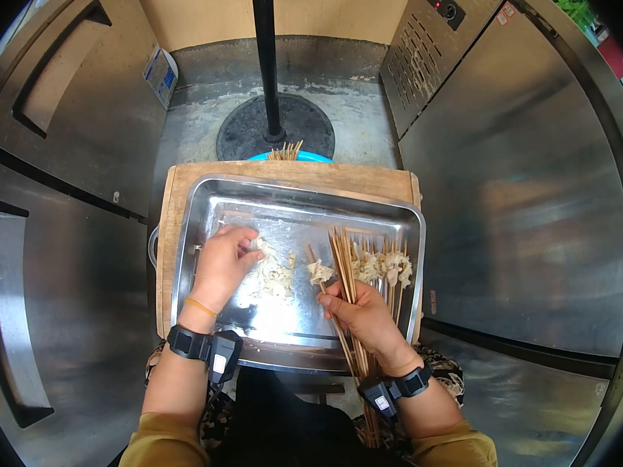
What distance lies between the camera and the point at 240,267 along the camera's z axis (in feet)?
1.001

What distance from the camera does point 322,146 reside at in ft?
2.544

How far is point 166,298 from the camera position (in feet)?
1.179

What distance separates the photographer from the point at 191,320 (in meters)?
0.243

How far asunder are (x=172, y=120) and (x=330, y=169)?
0.793 m

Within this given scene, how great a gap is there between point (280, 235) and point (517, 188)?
24.90 inches

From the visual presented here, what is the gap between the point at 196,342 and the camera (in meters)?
0.240

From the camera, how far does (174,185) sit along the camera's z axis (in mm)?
391

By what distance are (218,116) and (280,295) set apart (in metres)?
0.764

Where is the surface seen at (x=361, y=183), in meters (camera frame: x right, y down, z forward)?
(0.089, -0.090, 0.421)

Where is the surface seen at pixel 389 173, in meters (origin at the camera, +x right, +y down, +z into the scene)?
(0.148, -0.115, 0.431)

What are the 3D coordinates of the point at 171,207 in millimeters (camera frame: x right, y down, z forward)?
(-254, -50, 382)

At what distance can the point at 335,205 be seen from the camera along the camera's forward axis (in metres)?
0.400

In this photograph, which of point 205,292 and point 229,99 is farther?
point 229,99

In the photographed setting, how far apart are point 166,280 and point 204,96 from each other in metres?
0.796

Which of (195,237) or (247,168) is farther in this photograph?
(247,168)

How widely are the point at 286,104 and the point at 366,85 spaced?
37.8cm

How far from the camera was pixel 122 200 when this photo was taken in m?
0.421

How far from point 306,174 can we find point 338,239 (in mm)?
158

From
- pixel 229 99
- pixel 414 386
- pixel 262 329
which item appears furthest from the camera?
pixel 229 99

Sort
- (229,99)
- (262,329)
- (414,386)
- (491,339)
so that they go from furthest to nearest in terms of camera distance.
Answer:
(229,99)
(262,329)
(491,339)
(414,386)

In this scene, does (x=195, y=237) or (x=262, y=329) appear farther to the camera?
(x=262, y=329)

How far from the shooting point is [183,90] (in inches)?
29.61
